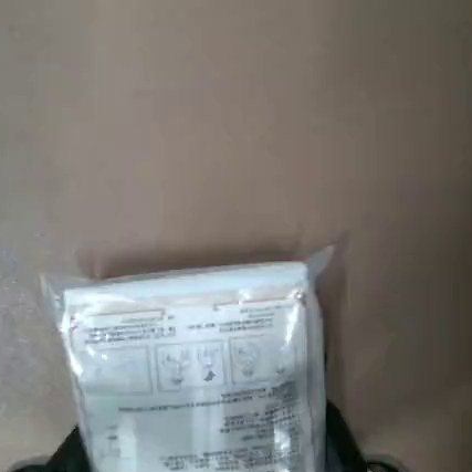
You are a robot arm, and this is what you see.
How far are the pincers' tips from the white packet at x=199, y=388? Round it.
5 cm.
